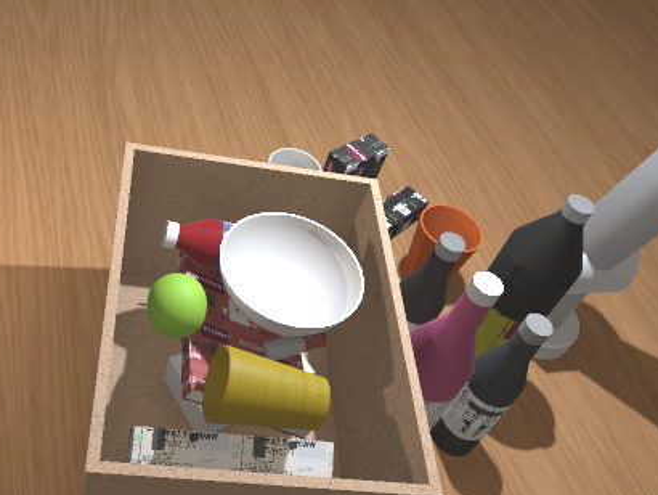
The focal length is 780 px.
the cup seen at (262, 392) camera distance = 71 cm
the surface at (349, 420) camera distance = 90 cm
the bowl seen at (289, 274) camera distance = 89 cm
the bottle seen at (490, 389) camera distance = 88 cm
